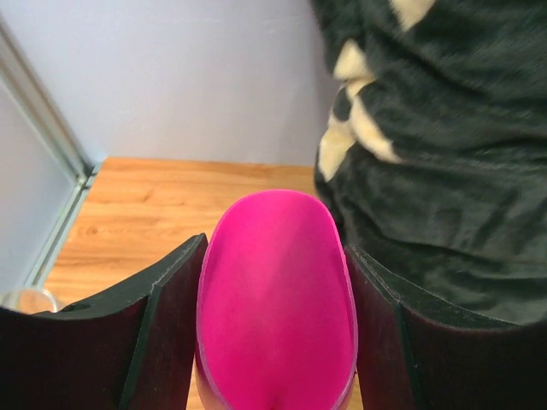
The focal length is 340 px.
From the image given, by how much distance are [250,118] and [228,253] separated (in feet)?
1.29

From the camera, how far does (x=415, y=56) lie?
0.667 ft

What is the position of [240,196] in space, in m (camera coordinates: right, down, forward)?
(-0.061, -0.019, 0.532)

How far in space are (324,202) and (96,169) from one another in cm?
44.2

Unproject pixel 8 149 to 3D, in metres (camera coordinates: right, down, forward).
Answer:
(-0.362, -0.078, 0.440)

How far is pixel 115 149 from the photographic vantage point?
0.56 m

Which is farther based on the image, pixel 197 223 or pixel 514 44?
pixel 197 223

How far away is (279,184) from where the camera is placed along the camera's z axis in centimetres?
55.0

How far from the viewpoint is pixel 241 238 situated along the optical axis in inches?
5.78

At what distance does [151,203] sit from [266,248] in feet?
1.38

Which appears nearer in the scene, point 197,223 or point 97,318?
point 97,318

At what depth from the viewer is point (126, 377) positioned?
0.07 m

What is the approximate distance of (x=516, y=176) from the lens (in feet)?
0.63

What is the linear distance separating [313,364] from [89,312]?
0.09 metres

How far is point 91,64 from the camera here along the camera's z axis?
0.44 metres

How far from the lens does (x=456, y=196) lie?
0.22 metres
